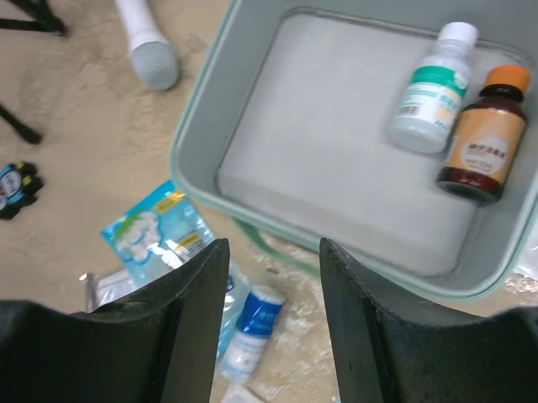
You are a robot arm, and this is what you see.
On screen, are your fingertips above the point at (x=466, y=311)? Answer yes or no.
Yes.
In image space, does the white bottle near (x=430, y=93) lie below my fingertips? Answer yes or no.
No.
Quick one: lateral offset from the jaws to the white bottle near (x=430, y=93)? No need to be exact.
Around 118 mm right.
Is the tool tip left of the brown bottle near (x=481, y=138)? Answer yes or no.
Yes
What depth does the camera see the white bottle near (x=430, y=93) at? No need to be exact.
247 mm or so.
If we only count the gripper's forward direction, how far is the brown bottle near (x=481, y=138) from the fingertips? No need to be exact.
106 mm or so.
